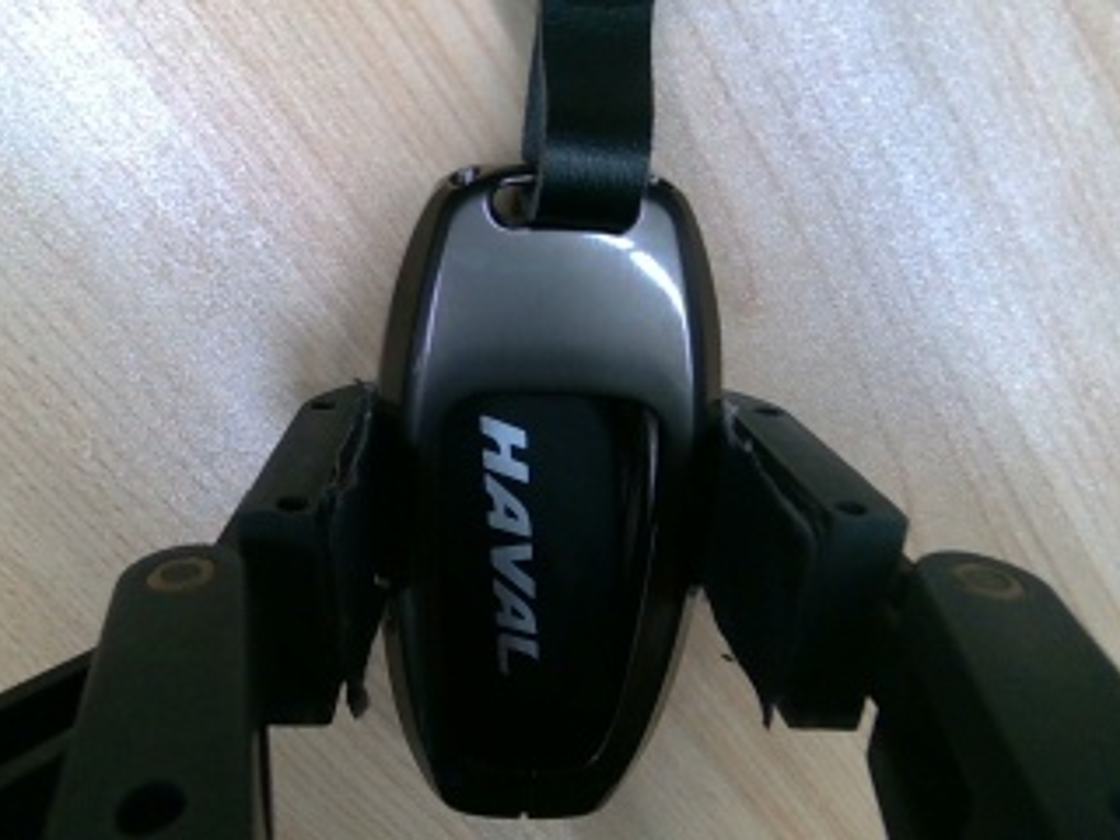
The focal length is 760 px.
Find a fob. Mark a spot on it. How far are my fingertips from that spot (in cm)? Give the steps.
Where the fingertips would meet: at (534, 463), depth ≈ 11.2 cm
Fob: at (551, 376), depth ≈ 7.9 cm
Ahead = object depth - fingertip depth = 7.9 - 11.2 = -3.3 cm
Right of the fingertips ≈ -0.1 cm
Down from the fingertips ≈ -1.1 cm
Straight-line distance = √(ahead² + right² + down²) = √((-3.3)² + (-0.1)² + (-1.1)²) = 3.5 cm
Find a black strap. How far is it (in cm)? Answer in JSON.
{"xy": [586, 131], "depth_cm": 7.2}
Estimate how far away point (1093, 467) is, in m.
0.11
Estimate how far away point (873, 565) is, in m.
0.07
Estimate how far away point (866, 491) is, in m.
0.07
